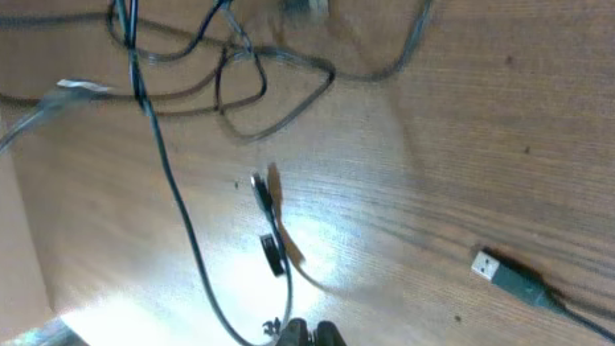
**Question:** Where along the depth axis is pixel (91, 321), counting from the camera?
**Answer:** 719 mm

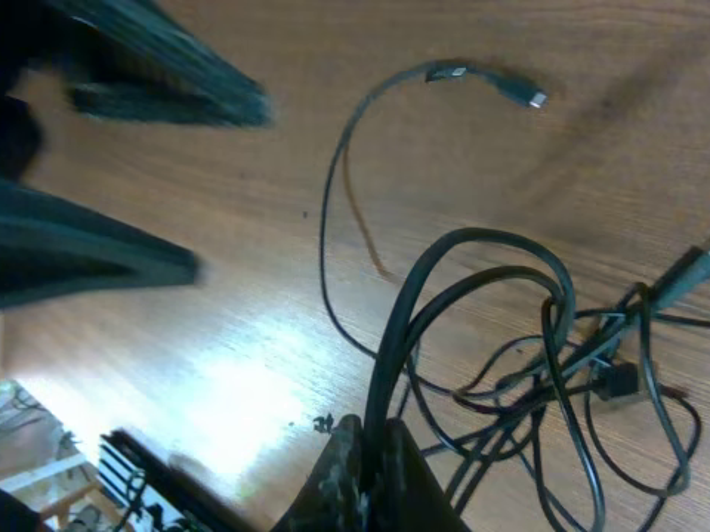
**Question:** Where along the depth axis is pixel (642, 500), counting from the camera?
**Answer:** 270 mm

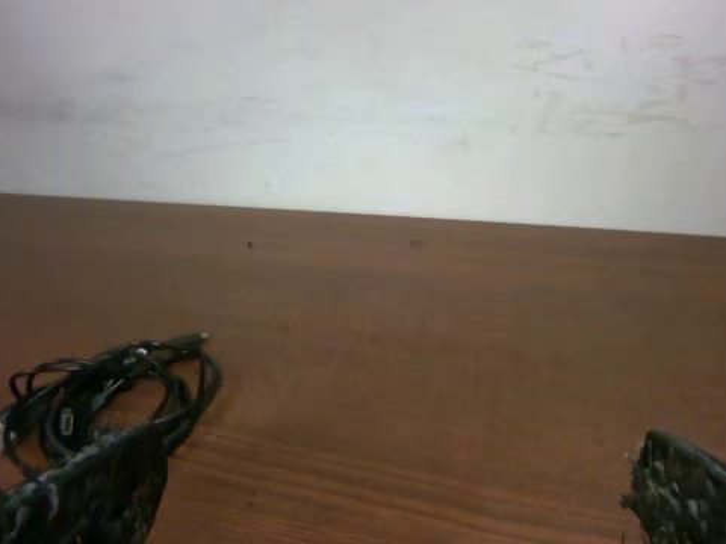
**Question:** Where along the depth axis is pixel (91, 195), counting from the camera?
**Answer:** 781 mm

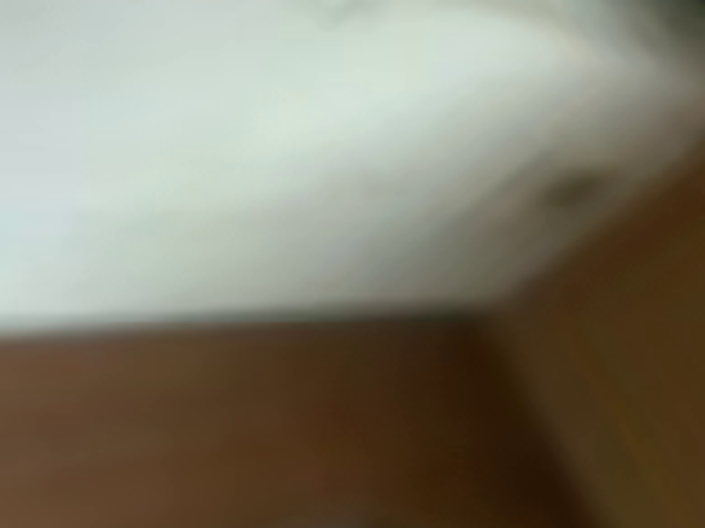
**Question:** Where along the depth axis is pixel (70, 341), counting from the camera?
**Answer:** 845 mm

